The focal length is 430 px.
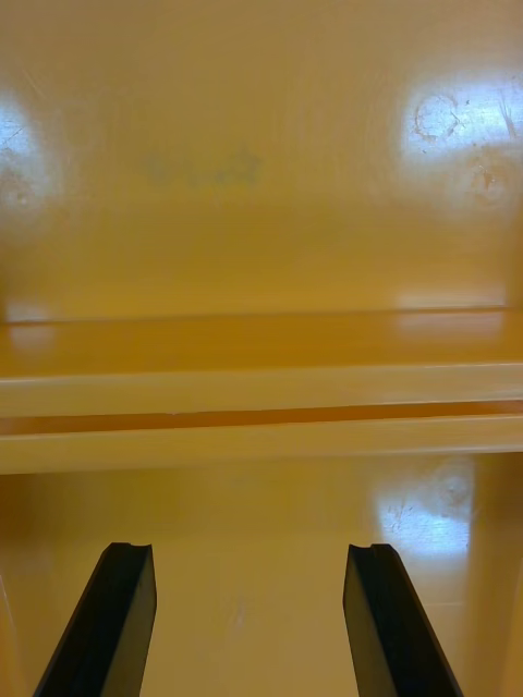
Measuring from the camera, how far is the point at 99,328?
19.4cm

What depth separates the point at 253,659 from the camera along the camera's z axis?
0.266m

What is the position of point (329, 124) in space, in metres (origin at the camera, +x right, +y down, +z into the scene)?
(0.033, -0.095, 0.181)

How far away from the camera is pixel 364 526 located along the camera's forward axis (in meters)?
0.240

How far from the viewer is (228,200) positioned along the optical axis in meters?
0.189

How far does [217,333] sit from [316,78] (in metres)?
0.113

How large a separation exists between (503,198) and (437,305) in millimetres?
55

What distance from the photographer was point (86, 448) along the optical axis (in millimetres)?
150

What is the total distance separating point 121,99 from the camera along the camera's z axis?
0.177 metres

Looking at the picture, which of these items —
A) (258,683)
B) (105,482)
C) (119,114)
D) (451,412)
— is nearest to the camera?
(451,412)

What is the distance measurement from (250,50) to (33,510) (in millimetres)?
247

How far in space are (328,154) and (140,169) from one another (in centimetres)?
8.2

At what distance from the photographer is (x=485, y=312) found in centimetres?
20.5

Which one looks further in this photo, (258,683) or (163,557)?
(258,683)

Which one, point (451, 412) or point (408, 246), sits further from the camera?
point (408, 246)

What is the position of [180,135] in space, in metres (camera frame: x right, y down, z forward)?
(-0.030, -0.090, 0.181)

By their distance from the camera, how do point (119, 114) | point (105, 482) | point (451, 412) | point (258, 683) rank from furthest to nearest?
point (258, 683) → point (105, 482) → point (119, 114) → point (451, 412)

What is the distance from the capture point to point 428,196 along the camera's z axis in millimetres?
191

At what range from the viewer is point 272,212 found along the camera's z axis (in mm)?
191

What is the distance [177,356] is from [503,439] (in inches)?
4.87

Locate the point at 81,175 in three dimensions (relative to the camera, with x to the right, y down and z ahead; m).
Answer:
(-0.074, -0.075, 0.185)

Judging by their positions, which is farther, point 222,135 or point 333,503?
point 333,503

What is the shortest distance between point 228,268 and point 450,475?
0.534ft
